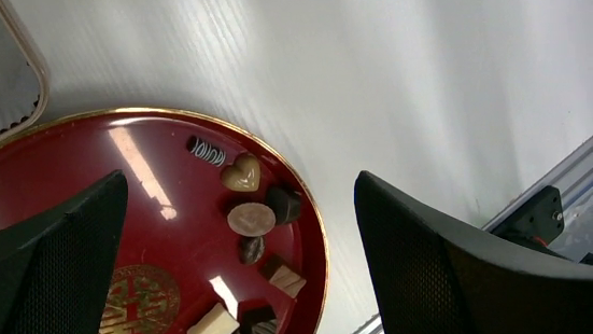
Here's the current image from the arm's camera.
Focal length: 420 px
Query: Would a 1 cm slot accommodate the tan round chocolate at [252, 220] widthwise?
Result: no
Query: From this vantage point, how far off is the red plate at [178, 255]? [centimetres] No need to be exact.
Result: 30 cm
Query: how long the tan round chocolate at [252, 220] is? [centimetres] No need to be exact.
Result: 4 cm
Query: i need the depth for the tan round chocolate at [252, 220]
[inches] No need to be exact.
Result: 12 in
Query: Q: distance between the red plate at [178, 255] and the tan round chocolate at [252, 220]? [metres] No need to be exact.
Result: 0.06 m
